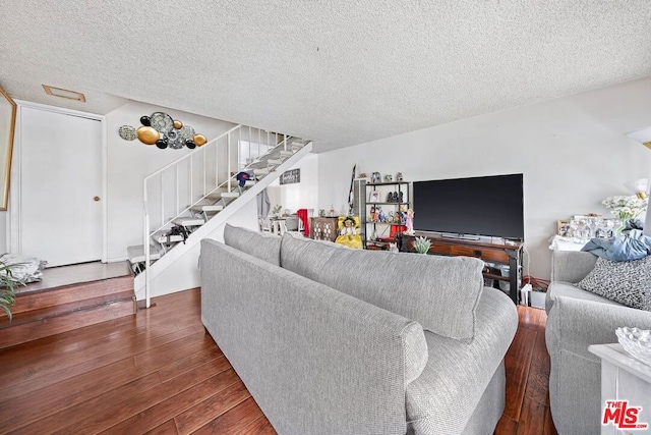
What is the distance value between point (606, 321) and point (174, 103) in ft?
12.0

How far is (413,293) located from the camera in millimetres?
789

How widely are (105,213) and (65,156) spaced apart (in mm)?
803

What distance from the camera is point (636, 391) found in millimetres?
697

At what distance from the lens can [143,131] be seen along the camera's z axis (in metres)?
3.46

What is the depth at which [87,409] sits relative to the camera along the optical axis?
1284 mm

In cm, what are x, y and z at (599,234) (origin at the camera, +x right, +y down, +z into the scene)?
(257, 16, 230)

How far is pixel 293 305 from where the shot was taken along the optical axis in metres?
0.92

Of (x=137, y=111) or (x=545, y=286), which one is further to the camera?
(x=137, y=111)

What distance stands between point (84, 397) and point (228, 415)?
2.78 ft

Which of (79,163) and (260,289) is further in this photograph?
(79,163)

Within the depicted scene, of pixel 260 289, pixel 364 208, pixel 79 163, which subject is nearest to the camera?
pixel 260 289

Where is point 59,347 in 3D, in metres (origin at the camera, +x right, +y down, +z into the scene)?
(-2.00, 0.98, 1.84)

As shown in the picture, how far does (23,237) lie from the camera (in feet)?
9.30

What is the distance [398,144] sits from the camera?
415 cm

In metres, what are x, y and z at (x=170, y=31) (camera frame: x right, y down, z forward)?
(-1.01, -1.21, 1.59)

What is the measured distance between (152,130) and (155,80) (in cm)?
161

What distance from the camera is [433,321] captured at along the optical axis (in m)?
0.77

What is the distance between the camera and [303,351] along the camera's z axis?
34.4 inches

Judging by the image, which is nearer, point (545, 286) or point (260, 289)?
point (260, 289)

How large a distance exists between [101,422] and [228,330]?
66 cm

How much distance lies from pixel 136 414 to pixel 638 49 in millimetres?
3973

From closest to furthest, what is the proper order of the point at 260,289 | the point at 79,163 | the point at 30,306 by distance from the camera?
1. the point at 260,289
2. the point at 30,306
3. the point at 79,163
